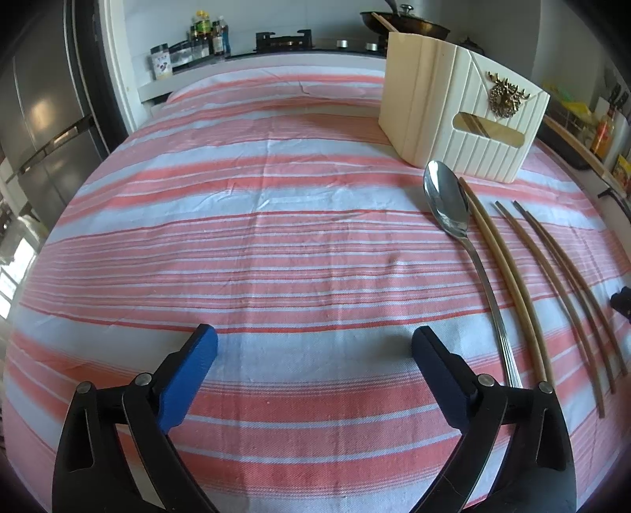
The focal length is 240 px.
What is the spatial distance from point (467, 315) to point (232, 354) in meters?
0.126

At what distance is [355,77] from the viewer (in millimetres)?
412

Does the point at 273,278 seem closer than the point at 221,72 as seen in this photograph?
Yes

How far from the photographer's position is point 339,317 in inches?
4.62

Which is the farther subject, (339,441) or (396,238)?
(396,238)

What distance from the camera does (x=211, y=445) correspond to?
3.05 inches

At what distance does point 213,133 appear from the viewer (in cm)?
24.4

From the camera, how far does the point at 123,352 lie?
9.9 centimetres

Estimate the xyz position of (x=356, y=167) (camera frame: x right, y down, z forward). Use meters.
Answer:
(0.036, -0.079, 0.193)

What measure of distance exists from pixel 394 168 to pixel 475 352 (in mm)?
160

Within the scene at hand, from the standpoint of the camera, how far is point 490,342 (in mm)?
104

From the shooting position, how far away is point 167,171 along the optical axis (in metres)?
0.198

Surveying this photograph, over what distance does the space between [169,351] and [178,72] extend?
74.2 centimetres

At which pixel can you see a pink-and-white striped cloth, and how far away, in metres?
(276,221), 0.155 metres

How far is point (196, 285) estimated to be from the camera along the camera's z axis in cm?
12.7

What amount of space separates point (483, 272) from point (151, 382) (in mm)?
184

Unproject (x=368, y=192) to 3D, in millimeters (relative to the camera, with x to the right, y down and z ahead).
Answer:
(41, -51, 173)

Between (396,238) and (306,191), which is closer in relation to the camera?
(396,238)
